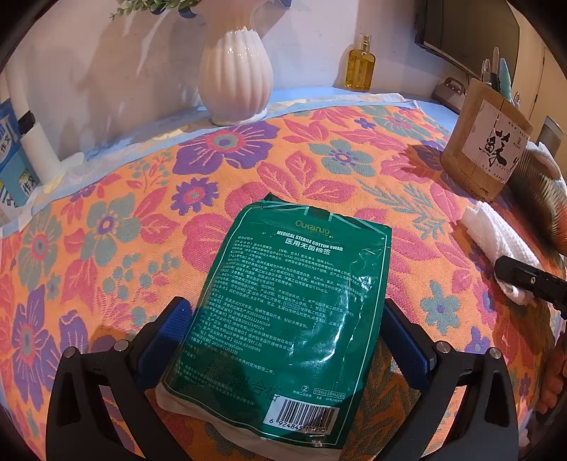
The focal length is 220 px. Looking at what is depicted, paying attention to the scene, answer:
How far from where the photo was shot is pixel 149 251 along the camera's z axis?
0.12 meters

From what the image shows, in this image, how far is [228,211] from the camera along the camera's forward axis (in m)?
0.15

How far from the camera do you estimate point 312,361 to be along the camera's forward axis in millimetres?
79

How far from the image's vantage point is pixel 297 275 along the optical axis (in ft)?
0.34

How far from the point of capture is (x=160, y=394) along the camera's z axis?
0.07m

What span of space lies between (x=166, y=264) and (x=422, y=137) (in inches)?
13.13

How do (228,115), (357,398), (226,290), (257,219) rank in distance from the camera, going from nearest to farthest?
(357,398), (226,290), (257,219), (228,115)

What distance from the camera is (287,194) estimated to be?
157mm

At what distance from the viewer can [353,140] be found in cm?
21.1

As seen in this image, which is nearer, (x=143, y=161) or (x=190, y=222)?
(x=190, y=222)

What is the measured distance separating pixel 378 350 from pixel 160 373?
103 millimetres

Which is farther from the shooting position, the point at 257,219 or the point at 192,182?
the point at 192,182

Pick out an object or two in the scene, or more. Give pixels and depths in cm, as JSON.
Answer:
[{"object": "floral tablecloth", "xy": [106, 227], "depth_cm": 13.5}, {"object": "white vase", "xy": [234, 71], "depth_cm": 17.3}, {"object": "amber bottle", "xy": [360, 64], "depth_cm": 31.9}]

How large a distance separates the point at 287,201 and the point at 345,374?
0.11 m

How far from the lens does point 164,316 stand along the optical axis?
81 millimetres

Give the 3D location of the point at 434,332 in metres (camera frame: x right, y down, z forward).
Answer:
(0.089, 0.056, 0.096)

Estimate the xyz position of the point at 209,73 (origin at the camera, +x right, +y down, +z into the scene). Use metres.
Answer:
(-0.077, -0.174, 0.174)

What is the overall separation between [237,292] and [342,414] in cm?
7.4
